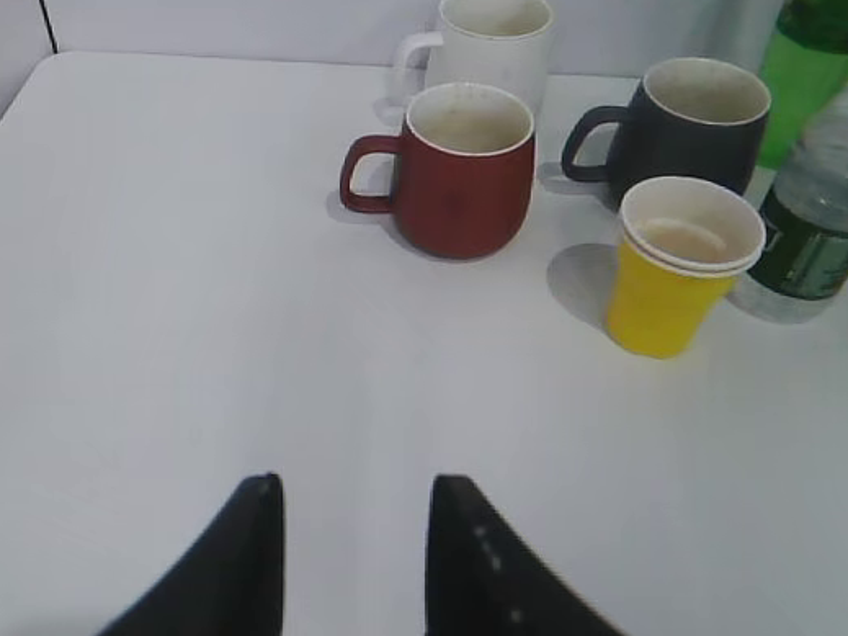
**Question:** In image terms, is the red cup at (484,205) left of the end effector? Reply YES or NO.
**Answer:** NO.

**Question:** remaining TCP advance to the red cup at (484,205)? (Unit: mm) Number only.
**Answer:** 363

